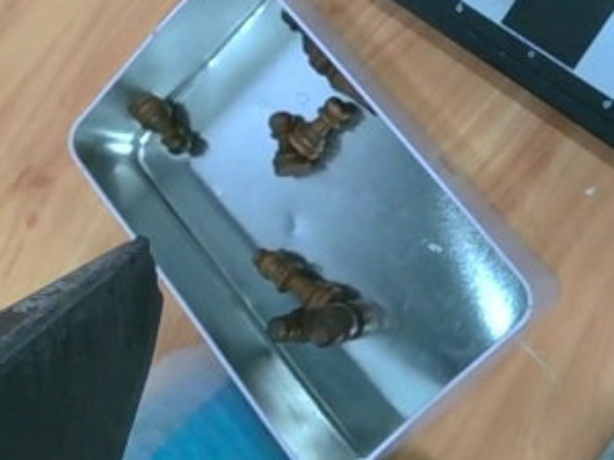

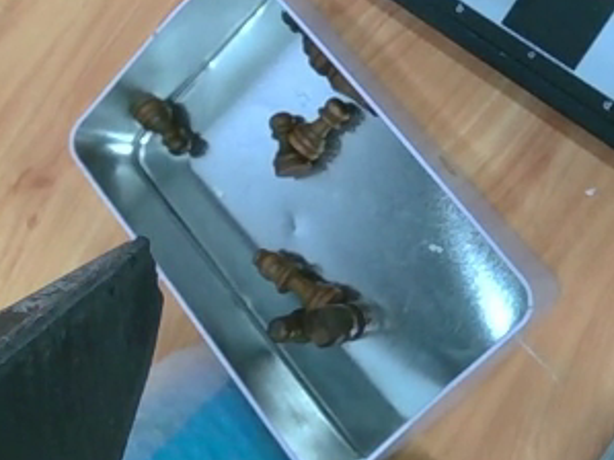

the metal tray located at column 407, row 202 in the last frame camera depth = 38.0 cm.
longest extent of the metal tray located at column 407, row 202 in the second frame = 19.6 cm.
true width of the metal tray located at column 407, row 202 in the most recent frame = 11.7 cm.
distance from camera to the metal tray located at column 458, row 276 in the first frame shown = 36.9 cm.
